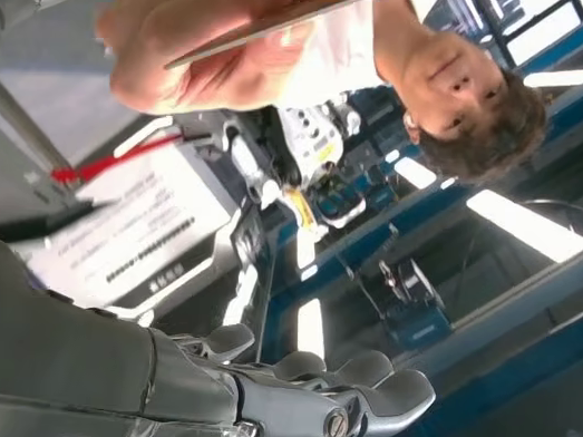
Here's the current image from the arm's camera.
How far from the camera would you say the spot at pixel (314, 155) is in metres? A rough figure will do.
2.1
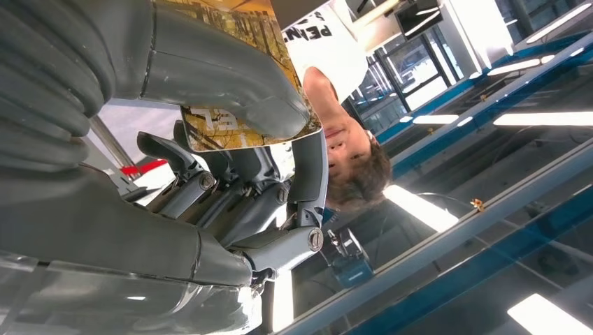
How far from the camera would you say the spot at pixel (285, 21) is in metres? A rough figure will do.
0.3
